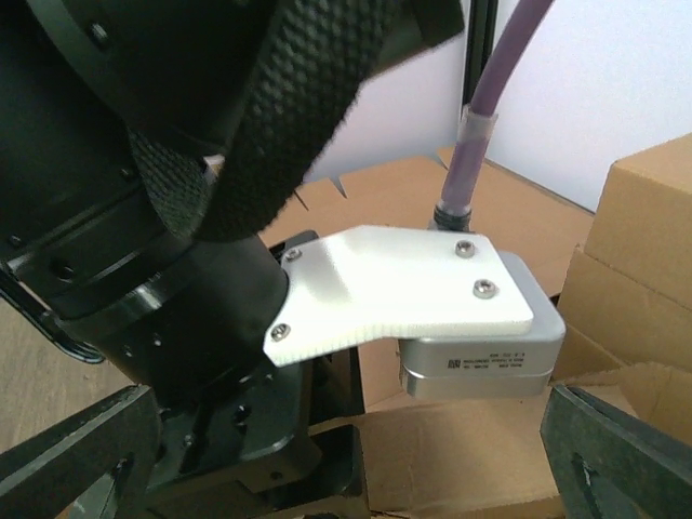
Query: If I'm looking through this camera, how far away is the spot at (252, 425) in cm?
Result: 10.1 centimeters
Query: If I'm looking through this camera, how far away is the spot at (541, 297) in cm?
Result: 11.6 centimeters
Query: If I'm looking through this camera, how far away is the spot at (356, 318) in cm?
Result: 10.6 centimeters
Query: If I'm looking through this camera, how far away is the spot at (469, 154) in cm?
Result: 12.6 centimeters
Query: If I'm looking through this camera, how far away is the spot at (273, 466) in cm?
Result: 9.5 centimeters
